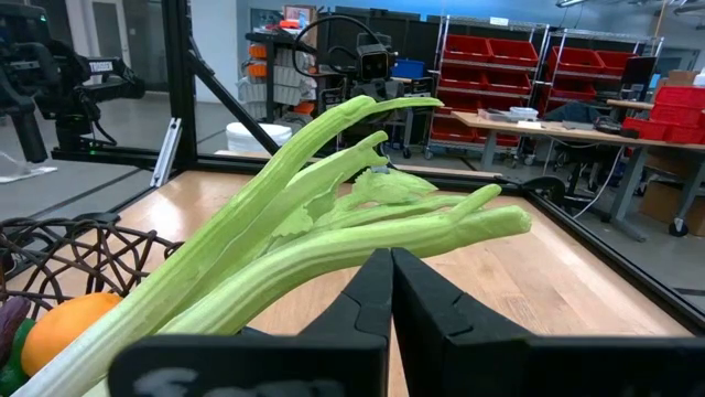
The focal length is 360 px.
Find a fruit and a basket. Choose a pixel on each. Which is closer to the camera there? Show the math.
Fruit: at (64, 323), depth ≈ 18.5 cm
Basket: at (512, 51), depth ≈ 407.4 cm
Depths: 18.5 < 407.4
Closer to the camera: fruit
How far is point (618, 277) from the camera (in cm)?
47.2
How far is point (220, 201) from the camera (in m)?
0.596
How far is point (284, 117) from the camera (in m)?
2.791
